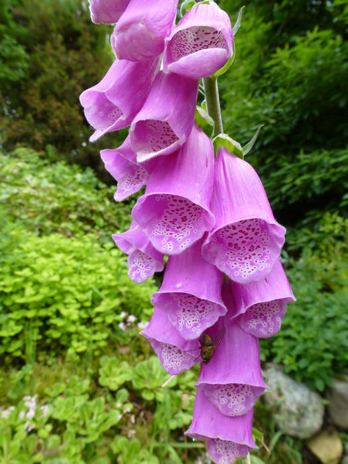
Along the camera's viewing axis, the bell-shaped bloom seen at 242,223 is 123 mm out.
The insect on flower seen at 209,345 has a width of 8 mm.
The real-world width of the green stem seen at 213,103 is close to 5 mm.
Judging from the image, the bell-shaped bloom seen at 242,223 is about 48 mm long.
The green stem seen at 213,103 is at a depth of 134 mm.
